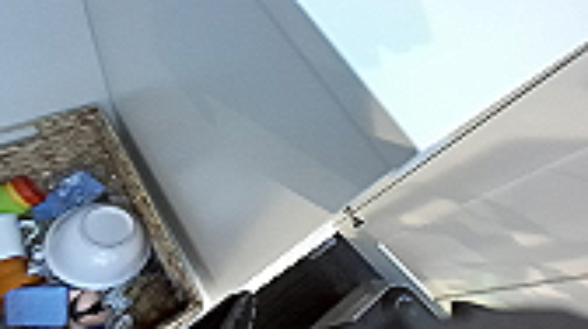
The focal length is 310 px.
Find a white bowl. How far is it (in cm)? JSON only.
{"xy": [96, 246], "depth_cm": 59.3}
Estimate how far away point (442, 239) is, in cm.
66.5
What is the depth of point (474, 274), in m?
0.660
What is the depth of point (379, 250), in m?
0.852
